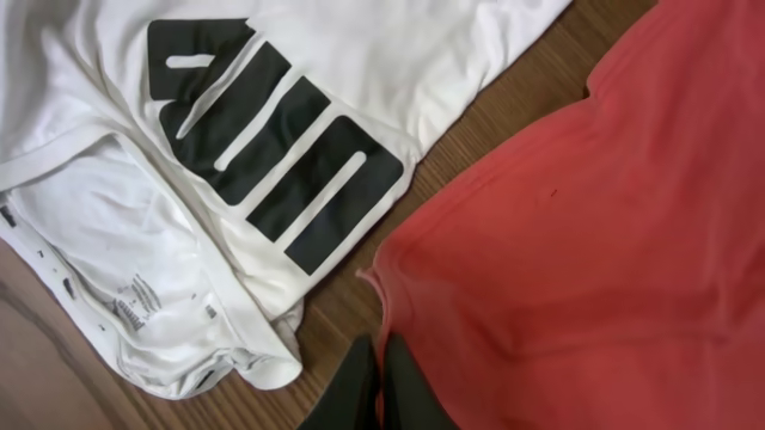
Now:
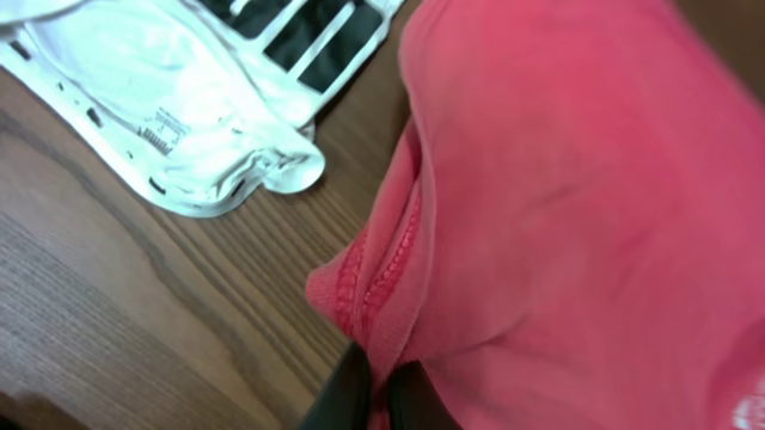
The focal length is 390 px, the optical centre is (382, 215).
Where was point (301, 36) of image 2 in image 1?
[295, 198]
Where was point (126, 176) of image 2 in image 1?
[99, 348]
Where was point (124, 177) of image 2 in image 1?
[98, 349]
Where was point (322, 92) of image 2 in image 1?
[312, 270]
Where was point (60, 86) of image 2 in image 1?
[40, 253]
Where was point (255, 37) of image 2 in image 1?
[238, 202]
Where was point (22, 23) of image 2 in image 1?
[10, 189]
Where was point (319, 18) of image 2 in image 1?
[319, 174]
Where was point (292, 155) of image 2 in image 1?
[263, 356]
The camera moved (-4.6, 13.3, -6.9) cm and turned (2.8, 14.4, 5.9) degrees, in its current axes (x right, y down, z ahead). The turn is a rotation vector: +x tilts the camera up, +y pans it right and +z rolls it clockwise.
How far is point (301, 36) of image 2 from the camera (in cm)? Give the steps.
Same point in image 1: (295, 198)
Lens distortion: small
Without the rotation = (295, 198) rotated by (-2.8, -14.4, -5.9) degrees = (183, 232)
Parallax in y = 232 - 36 = 196 px
Pixels from centre = 232 - 215 = 17 px
Depth = (focal length * move down - pixels from centre * move ahead) / parallax = (390 * 13.3 - 17 * (-6.9)) / 196 = (5187 - (-117.3)) / 196 = 5304.3 / 196 = 27.1 cm
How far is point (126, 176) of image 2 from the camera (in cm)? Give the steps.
Same point in image 1: (99, 348)
Lens distortion: small
Without the rotation = (99, 348) rotated by (-2.8, -14.4, -5.9) degrees = (-76, 452)
Parallax in y = 452 - 176 = 276 px
Pixels from centre = 452 - 215 = 237 px
Depth = (focal length * move down - pixels from centre * move ahead) / parallax = (390 * 13.3 - 237 * (-6.9)) / 276 = (5187 - (-1635.3)) / 276 = 6822.3 / 276 = 24.7 cm
